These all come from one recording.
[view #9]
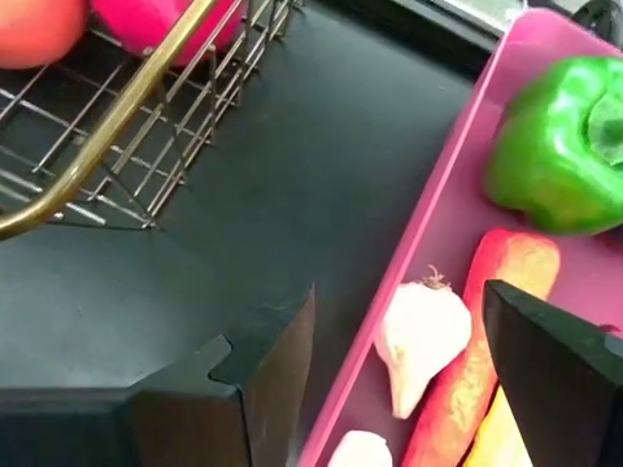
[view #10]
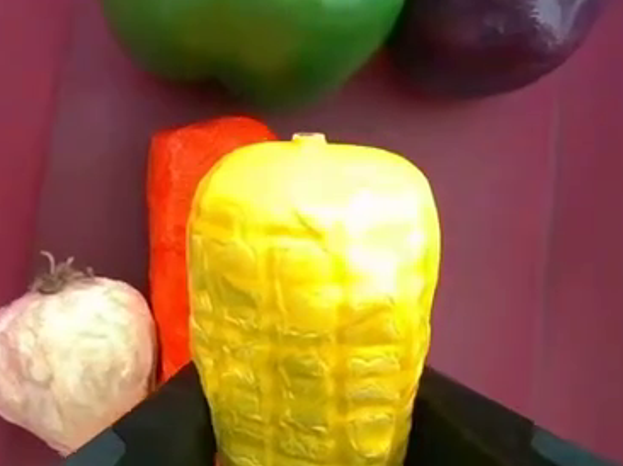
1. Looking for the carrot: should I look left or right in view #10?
left
